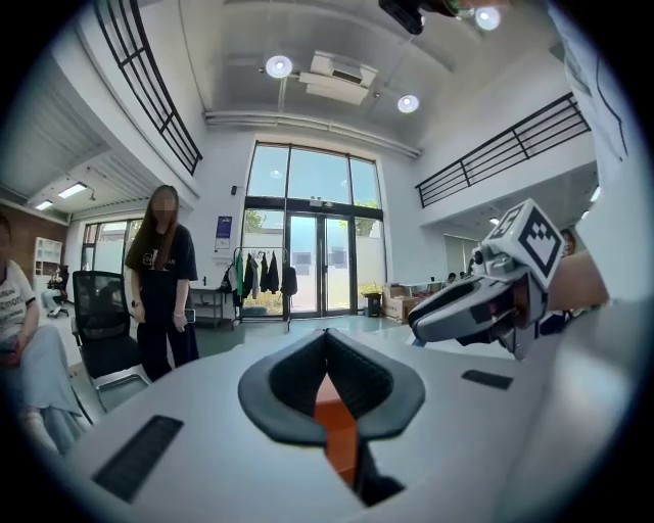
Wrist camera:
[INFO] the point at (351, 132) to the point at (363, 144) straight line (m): 0.59
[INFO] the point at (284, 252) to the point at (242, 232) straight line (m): 1.00
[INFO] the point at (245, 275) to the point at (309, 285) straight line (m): 1.35
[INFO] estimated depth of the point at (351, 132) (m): 3.38
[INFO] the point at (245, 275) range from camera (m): 2.60
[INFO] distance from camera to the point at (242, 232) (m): 3.01
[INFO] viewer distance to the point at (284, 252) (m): 3.20
